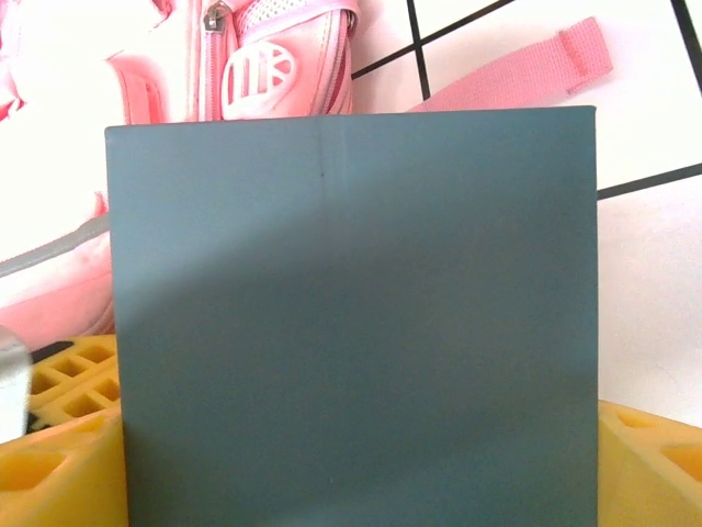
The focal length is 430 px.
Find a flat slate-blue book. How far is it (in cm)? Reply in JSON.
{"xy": [351, 309], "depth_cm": 7.2}
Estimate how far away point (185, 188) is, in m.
0.07
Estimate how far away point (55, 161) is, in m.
0.23
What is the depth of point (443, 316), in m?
0.07
